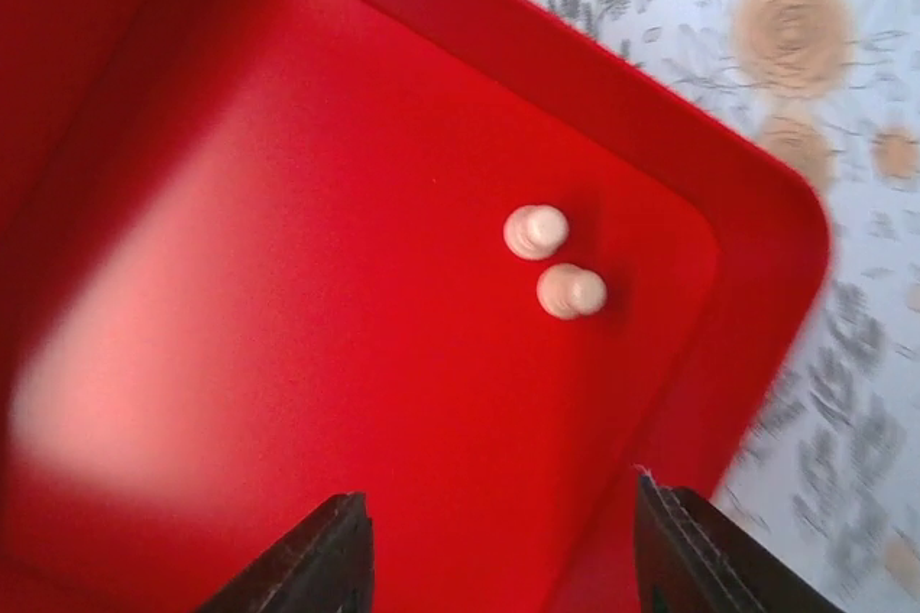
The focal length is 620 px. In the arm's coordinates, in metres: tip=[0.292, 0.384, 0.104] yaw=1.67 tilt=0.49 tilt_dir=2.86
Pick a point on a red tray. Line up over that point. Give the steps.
Red tray: at (223, 142)
Spot straight below the gripper: (462, 423)
Gap right in the image ~ -0.066 m
Gap up in the image ~ 0.082 m
Image right, in the arm's axes = (cos(yaw), sin(yaw)) = (cos(1.67), sin(1.67)) = (-0.099, 0.995)
Image up, in the arm's axes = (-sin(yaw), cos(yaw)) = (-0.995, -0.099)
Move = gap right * image right + gap up * image up = -0.066 * (-0.099, 0.995) + 0.082 * (-0.995, -0.099) = (-0.075, -0.074) m
Target = tip + move = (0.292, 0.384) + (-0.075, -0.074) = (0.217, 0.310) m
Distance to move = sqrt((-0.075)**2 + (-0.074)**2) = 0.105 m
Lined up already (within 0.02 m)? 0.105 >= 0.02, so no
